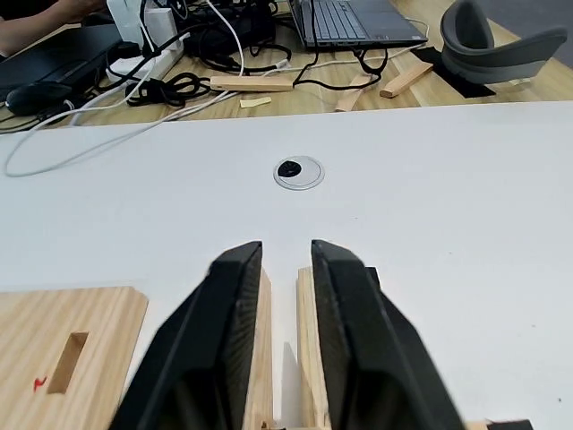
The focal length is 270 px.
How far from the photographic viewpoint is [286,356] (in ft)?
0.616

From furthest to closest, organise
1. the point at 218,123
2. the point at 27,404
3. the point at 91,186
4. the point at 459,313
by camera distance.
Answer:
1. the point at 218,123
2. the point at 91,186
3. the point at 459,313
4. the point at 27,404

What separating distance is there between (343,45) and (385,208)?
17.58 inches

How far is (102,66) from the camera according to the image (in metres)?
0.527

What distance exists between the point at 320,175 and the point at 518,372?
23.0 centimetres

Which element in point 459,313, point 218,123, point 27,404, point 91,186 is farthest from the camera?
point 218,123

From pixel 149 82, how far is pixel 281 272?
411 millimetres

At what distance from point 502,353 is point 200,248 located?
0.794 feet

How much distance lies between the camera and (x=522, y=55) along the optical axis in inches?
14.26

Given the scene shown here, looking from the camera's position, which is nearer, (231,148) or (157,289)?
(157,289)

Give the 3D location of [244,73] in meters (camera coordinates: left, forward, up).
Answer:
(0.076, 0.505, 0.291)

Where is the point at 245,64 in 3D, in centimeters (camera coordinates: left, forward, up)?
(7.7, 52.4, 31.8)

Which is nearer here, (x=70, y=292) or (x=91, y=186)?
(x=70, y=292)

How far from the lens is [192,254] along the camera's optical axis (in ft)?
0.805

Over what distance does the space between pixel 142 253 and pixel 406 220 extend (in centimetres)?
24.7

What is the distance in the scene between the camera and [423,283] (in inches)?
8.47

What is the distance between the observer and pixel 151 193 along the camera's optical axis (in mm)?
299

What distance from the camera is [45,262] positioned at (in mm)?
249

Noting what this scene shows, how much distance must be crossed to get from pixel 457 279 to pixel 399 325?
19.1cm

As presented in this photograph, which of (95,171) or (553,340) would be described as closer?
(553,340)

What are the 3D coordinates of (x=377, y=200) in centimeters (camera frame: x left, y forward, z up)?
(-9.2, 27.5, 3.1)

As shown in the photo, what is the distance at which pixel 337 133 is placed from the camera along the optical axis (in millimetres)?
351

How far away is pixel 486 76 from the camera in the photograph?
1.324 feet
